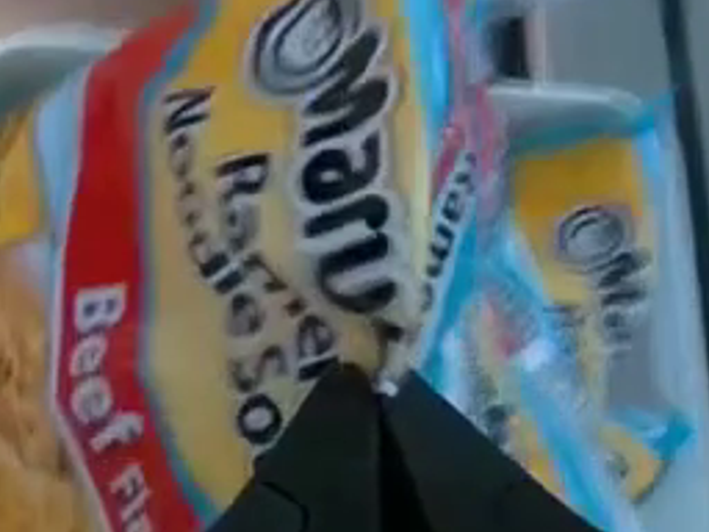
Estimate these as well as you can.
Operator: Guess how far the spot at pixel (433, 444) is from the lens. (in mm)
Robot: Roughly 84 mm.
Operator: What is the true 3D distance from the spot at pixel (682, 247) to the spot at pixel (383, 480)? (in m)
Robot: Around 0.189 m.
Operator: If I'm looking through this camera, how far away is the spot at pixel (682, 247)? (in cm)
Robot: 25.2 cm or so.
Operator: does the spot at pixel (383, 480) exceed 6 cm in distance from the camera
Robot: yes
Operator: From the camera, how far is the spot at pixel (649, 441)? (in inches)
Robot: 9.7 in or so.
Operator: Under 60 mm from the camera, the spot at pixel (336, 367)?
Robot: no
